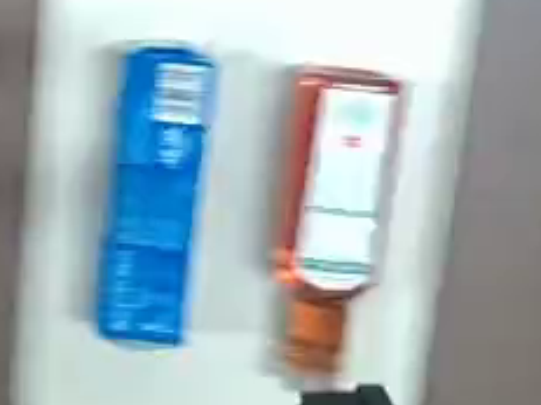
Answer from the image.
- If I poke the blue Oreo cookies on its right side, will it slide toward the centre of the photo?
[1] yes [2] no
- 2
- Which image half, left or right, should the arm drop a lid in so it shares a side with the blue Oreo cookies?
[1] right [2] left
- 2
